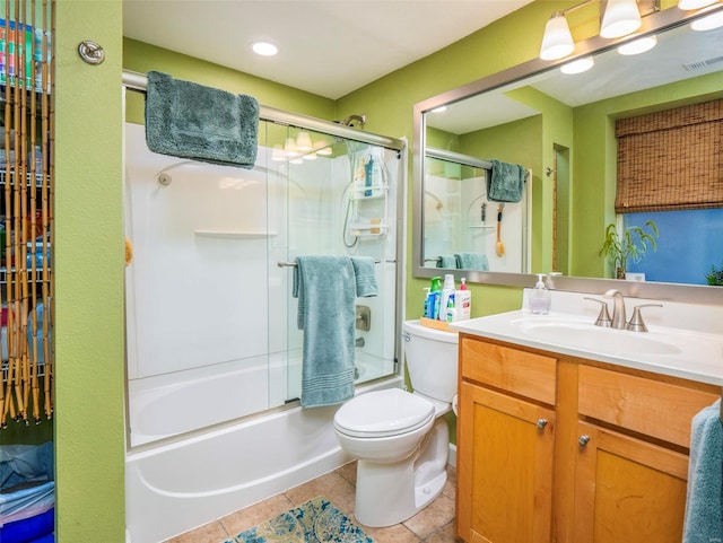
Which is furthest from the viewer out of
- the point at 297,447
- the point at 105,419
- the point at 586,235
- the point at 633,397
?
the point at 297,447

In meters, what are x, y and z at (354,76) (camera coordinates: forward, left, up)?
(2.53, 0.05, 1.27)

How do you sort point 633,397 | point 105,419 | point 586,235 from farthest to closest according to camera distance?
point 586,235, point 105,419, point 633,397

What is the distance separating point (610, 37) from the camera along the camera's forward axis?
1490 millimetres

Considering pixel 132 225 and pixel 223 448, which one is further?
pixel 132 225

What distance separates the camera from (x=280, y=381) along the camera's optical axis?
2061mm

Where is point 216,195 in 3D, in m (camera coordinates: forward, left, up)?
(2.48, 0.93, 0.48)

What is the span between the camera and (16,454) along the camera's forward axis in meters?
1.46

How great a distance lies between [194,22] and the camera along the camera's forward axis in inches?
75.9

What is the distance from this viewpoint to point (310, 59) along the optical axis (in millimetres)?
2295

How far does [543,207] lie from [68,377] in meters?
1.92

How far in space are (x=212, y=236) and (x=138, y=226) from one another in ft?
1.37

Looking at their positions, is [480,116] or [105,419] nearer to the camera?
[105,419]

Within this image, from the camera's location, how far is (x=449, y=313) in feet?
6.38

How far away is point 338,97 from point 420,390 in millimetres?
2166

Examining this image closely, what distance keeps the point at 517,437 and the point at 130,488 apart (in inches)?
57.2

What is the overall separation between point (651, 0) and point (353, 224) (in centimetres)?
159

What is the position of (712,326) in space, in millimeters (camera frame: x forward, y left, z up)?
(1304, -1177, -186)

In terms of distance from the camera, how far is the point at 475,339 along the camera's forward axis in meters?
1.42

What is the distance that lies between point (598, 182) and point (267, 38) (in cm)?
179

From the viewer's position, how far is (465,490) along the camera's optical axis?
1450 mm

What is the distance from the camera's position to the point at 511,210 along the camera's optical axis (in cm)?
189

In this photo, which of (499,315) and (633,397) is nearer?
(633,397)
